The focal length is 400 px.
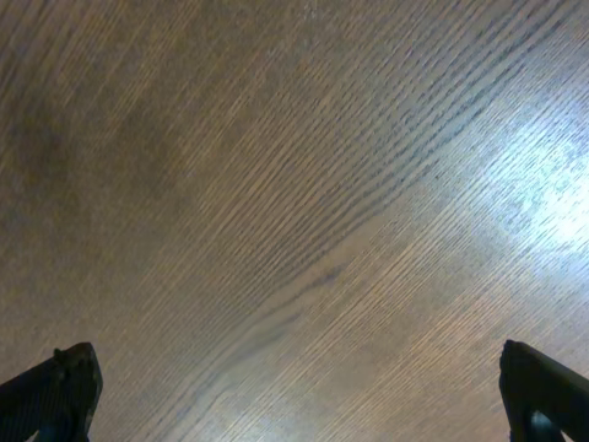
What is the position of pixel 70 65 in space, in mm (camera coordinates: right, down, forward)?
(-103, -71, 181)

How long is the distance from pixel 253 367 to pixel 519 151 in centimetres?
19.1

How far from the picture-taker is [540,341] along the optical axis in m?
0.24

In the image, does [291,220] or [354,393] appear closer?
[291,220]

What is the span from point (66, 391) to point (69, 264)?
148mm

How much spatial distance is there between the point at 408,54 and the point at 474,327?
16.0 centimetres

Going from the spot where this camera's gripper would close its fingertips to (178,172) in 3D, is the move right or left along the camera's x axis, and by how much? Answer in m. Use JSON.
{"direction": "left", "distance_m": 0.057}

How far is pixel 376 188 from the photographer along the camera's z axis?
206mm

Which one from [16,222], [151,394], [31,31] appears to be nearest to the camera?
[31,31]

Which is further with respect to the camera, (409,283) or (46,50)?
(409,283)

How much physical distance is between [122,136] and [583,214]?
0.24m

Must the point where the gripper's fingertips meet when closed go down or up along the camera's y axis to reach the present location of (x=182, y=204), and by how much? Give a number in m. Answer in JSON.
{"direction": "up", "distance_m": 0.043}

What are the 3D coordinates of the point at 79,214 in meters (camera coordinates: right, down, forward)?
(-0.111, -0.003, 0.204)

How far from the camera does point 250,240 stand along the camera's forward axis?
21.3 cm

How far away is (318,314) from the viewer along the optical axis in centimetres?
23.0

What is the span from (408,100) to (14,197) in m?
0.20

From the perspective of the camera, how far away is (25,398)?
0.07 meters

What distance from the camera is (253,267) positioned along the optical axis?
0.22m

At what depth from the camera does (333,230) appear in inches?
8.38

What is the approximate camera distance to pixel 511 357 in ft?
0.29

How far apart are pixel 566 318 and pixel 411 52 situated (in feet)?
0.60

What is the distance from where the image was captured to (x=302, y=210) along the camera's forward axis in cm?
20.8

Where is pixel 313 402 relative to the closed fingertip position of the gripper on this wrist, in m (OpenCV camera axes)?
(0.013, 0.080, 0.156)

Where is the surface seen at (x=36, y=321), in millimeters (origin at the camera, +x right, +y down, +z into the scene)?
(-147, 57, 224)

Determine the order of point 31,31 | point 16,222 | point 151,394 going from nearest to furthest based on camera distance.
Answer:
point 31,31, point 16,222, point 151,394

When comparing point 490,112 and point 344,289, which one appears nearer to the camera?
point 490,112

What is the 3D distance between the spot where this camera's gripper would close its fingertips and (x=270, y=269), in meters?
0.12
